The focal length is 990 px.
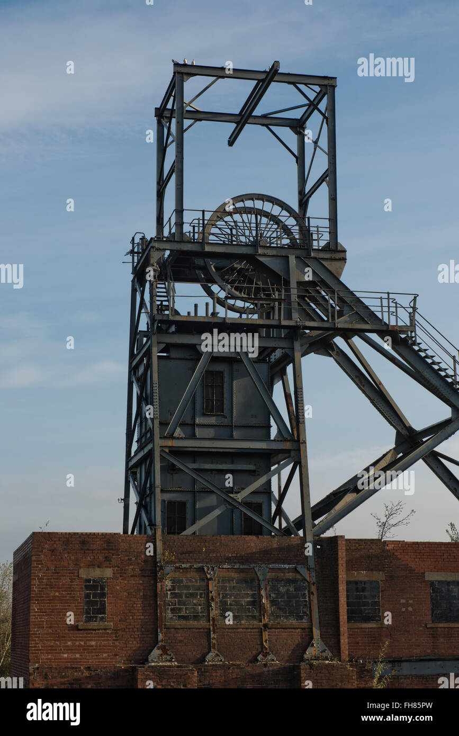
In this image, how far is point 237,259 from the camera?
29141 millimetres

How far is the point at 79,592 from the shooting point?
2408 cm

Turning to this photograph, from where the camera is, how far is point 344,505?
27.2m

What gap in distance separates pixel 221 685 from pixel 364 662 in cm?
389

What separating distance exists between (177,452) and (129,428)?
89.1 inches

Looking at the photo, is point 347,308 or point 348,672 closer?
point 348,672

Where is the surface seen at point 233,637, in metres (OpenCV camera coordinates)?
(0.09, 6.66, 24.53)

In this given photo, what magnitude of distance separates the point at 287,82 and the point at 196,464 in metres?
11.7

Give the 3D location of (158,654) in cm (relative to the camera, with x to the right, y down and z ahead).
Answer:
(-172, 688, 2389)

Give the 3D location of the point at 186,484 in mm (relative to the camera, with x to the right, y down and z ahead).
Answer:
(-1268, 3410, 29031)

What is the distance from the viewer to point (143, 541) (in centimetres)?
2480

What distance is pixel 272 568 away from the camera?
25250mm

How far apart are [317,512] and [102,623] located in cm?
816

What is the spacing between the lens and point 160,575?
24.5 metres

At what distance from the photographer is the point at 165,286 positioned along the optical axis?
2930 centimetres

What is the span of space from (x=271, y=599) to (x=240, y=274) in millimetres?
10176

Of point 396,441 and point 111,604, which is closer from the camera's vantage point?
point 111,604

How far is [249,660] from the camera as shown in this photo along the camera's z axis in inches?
965

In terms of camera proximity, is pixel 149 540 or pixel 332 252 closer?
pixel 149 540

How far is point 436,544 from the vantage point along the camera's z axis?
2661 centimetres

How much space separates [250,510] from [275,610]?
2.65 meters
